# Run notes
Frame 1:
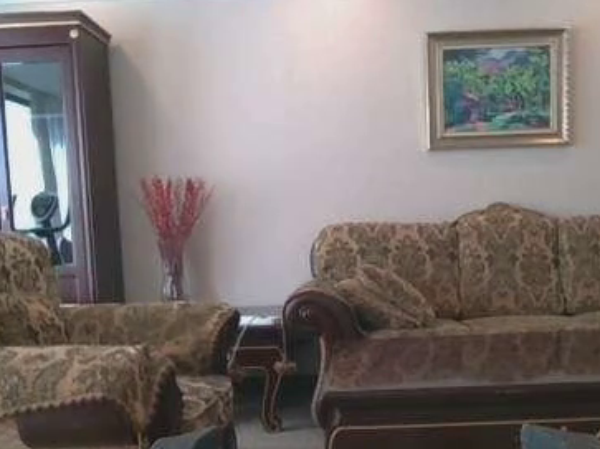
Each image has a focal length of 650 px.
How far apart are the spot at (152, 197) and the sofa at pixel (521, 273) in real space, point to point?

201 centimeters.

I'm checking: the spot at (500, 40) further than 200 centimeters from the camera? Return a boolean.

True

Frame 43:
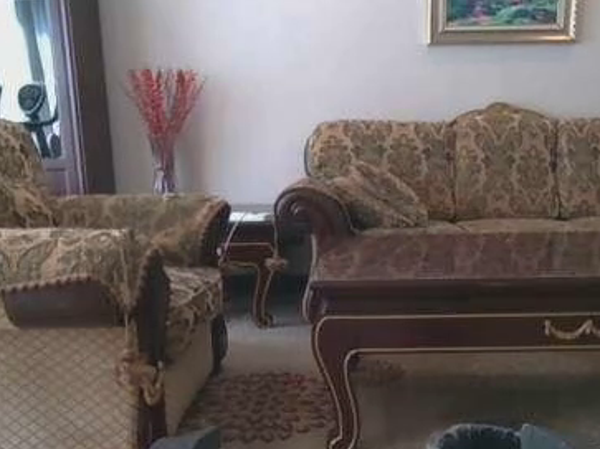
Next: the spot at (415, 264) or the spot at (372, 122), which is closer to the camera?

The spot at (415, 264).

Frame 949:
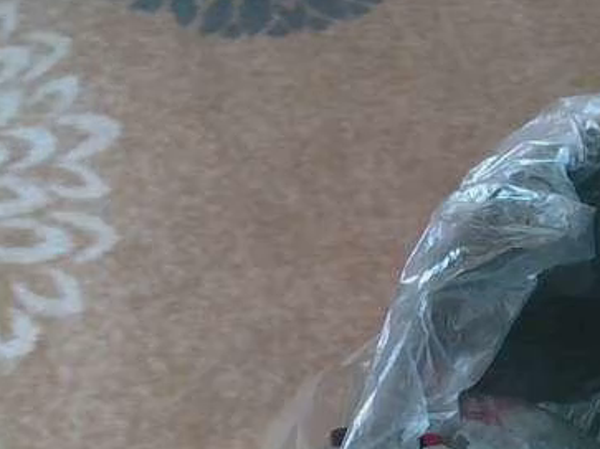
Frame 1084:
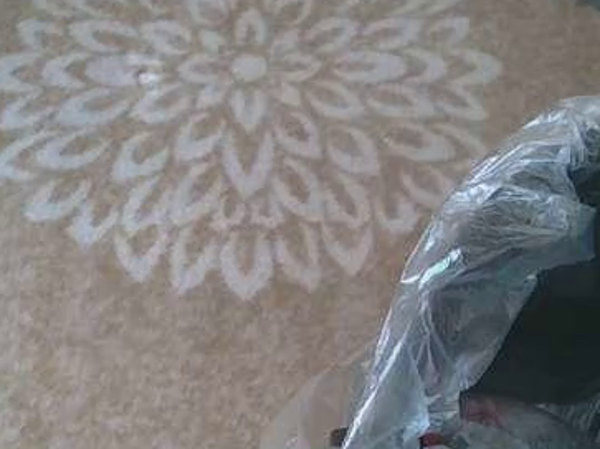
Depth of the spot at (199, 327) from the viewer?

50 centimeters.

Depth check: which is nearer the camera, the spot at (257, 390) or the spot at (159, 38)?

The spot at (257, 390).

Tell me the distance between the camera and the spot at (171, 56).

62 centimeters.

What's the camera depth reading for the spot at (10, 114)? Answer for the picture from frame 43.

349 centimeters.

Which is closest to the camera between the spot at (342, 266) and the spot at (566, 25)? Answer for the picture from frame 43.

The spot at (342, 266).

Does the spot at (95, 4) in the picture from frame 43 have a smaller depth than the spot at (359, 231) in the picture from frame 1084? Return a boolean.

False

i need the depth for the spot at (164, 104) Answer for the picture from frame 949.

58 centimeters.

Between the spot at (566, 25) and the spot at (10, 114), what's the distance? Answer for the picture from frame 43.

296 centimeters.

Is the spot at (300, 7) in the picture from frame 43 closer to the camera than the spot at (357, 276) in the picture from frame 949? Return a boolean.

False

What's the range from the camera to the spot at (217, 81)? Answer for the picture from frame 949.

59 centimeters.

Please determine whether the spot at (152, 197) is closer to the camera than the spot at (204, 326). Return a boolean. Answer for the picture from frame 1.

False

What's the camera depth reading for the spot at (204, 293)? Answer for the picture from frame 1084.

51 centimeters.

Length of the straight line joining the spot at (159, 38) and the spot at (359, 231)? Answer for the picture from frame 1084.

27 centimeters.

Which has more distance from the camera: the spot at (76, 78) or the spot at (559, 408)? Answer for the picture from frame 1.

The spot at (76, 78).

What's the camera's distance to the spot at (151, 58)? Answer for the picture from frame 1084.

62 centimeters.

